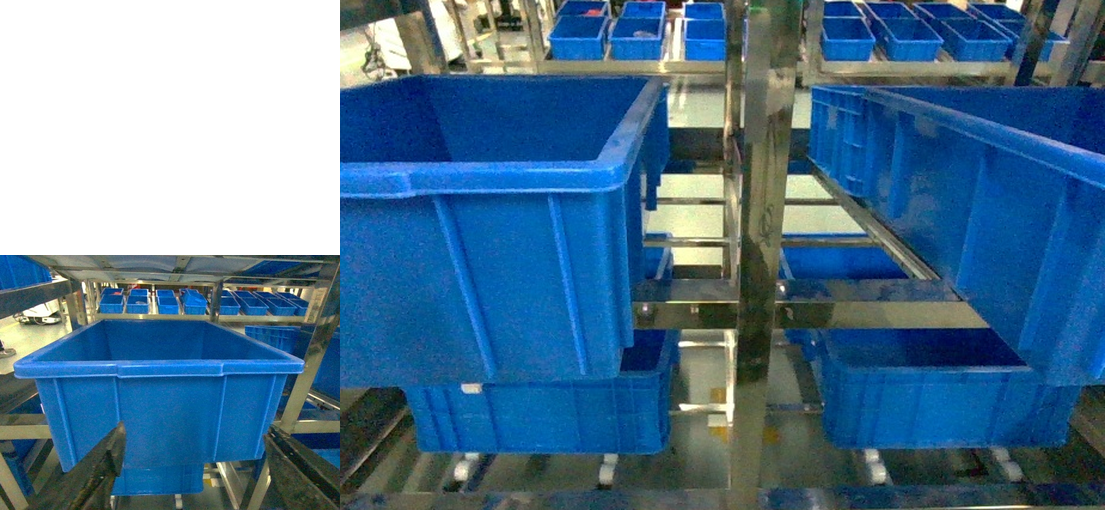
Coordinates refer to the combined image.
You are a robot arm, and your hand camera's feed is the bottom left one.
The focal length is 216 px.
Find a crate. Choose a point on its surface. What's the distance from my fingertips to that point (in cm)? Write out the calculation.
Where the fingertips would meet: pixel (194, 437), depth: about 10.0 cm
Crate: pixel (160, 409), depth: about 27.7 cm
Ahead = object depth - fingertip depth = 27.7 - 10.0 = 17.7 cm
Right of the fingertips: about -2.8 cm
Down from the fingertips: about 0.4 cm
Total distance = sqrt(ahead^2 + right^2 + down^2) = sqrt(17.7^2 + (-2.8)^2 + 0.4^2) = 17.9 cm
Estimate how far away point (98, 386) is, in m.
0.252
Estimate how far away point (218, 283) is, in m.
0.931
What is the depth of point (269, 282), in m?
0.878
